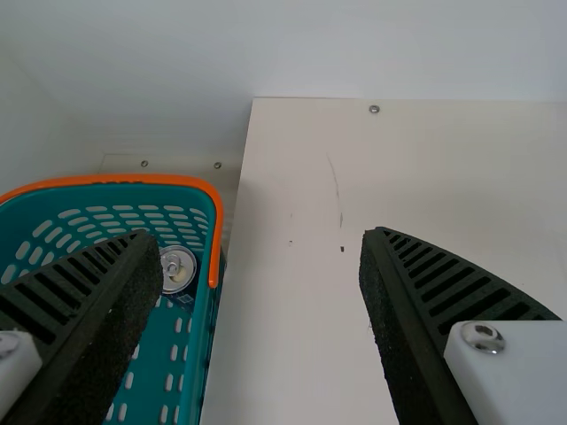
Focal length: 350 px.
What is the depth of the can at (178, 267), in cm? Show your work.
Actual size ≈ 6.6 cm
Edges: (178, 245), (178, 305)
Size in the image = 305 - 245 = 60 px
Depth = focal length * actual size / size in the image = 350 * 6.6 / 60 = 38.5 cm
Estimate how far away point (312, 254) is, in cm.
38.2
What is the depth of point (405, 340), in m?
0.076
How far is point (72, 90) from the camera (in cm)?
50.4
